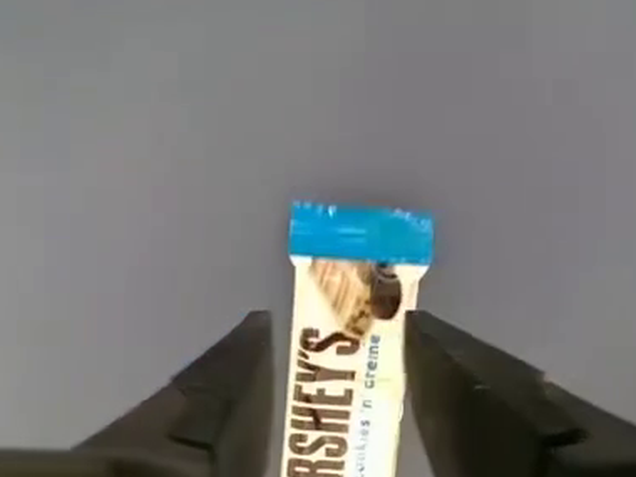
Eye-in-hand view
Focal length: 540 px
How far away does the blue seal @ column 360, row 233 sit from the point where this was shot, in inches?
4.6 in
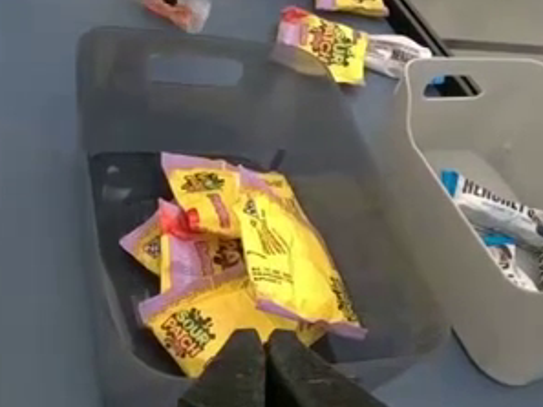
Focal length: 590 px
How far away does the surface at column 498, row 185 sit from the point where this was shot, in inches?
18.0 in
